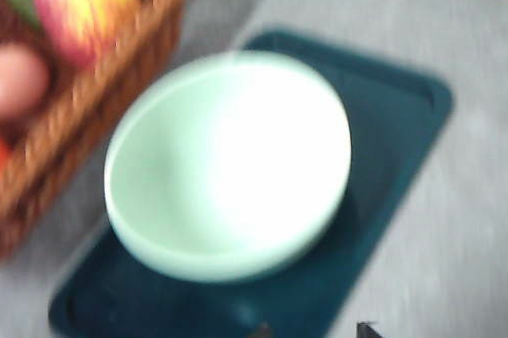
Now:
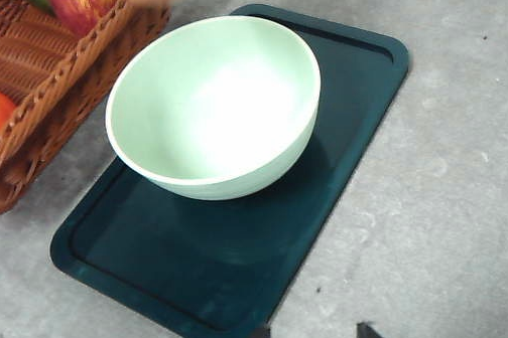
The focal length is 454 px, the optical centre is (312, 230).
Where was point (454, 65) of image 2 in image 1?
[504, 105]
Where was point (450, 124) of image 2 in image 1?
[498, 179]
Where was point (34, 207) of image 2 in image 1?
[33, 261]
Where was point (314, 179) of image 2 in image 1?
[340, 242]
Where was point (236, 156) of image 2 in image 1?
[252, 212]
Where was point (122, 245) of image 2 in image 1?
[125, 314]
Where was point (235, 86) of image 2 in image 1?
[252, 131]
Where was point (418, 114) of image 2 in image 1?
[461, 165]
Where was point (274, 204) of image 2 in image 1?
[294, 272]
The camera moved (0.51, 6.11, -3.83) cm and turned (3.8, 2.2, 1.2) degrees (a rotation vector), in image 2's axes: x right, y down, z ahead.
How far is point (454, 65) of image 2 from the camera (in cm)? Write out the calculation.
Same point in image 1: (504, 105)
Lens distortion: small
Without the rotation = (504, 105) rotated by (-3.8, -2.2, -1.2) degrees = (479, 135)
Parallax in y = 135 − 65 = 70 px
Pixels from centre = 135 − 230 = -95 px
Depth = (focal length × move down − pixels from centre × move ahead) / parallax = (454 × 6.11 − (-95) × (-3.83)) / 70 = (2773.94 − 363.85) / 70 = 2410.09 / 70 = 34.4 cm
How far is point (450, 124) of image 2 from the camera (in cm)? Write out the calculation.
Same point in image 1: (498, 179)
Lens distortion: small
Without the rotation = (498, 179) rotated by (-3.8, -2.2, -1.2) degrees = (476, 206)
Parallax in y = 206 − 124 = 82 px
Pixels from centre = 206 − 230 = -24 px
Depth = (focal length × move down − pixels from centre × move ahead) / parallax = (454 × 6.11 − (-24) × (-3.83)) / 82 = (2773.94 − 91.92) / 82 = 2682.02 / 82 = 32.7 cm
